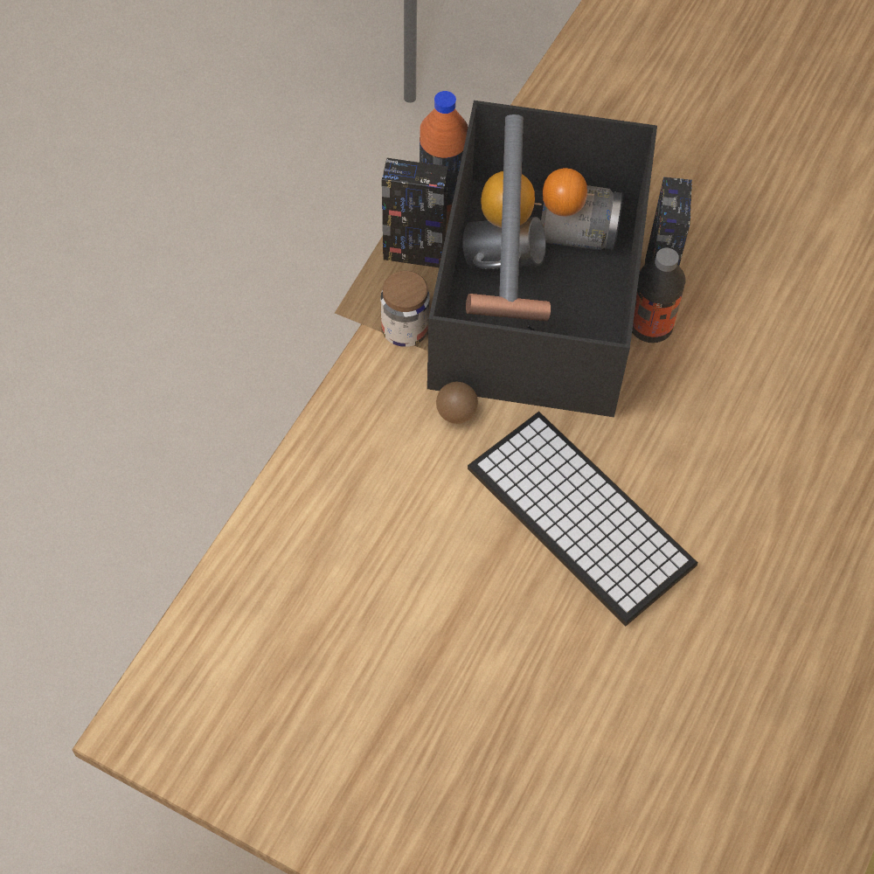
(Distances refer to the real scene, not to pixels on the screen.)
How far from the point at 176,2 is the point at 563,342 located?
1.974 metres

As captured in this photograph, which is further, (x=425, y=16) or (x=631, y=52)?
(x=425, y=16)

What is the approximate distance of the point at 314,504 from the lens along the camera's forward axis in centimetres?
202.1

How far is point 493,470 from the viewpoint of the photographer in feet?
6.668

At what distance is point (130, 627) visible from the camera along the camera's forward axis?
275.9 cm

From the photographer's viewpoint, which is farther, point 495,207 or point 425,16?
point 425,16

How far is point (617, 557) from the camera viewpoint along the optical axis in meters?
1.971

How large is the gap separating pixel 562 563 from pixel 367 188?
150.8cm

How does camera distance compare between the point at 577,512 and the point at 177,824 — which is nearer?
the point at 577,512

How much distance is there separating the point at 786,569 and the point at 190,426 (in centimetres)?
137.3

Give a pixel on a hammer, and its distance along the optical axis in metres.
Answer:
(509, 240), 2.045 metres

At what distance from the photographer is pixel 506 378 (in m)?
2.060

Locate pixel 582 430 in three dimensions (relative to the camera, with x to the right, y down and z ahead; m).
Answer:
(0.198, -0.009, 2.086)

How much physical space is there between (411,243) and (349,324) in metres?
0.934

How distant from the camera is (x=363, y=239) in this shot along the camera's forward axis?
10.540 feet

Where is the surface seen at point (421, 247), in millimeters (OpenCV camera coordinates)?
(-22, -270, 2186)

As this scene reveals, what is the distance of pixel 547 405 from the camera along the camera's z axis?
2.099 metres

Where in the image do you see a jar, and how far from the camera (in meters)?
(405, 308), 2.069 meters

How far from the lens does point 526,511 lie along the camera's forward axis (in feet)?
6.580
